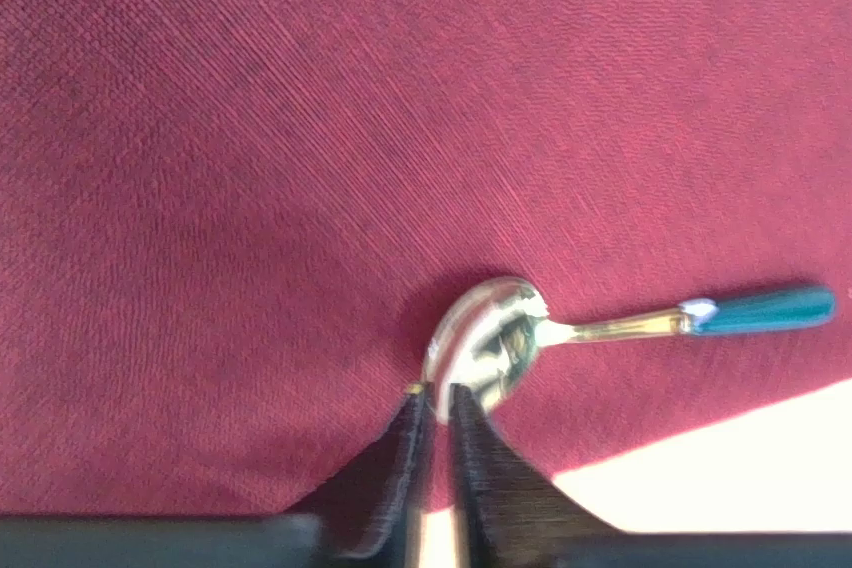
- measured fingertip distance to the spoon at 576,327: 2.5 inches
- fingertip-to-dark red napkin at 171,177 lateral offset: 2.0 inches left
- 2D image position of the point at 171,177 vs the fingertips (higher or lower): higher
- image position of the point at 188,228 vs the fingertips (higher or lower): higher
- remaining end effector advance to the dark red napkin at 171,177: 0.7 inches
